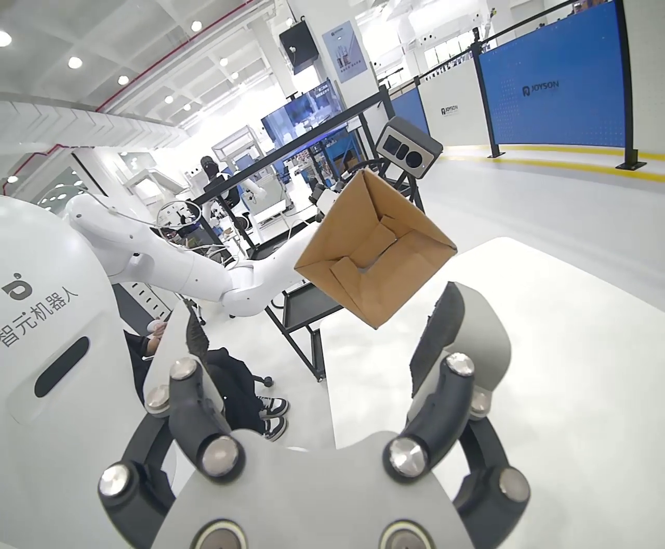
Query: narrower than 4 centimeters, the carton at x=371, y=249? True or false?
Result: False
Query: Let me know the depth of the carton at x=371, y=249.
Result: 7.8 inches
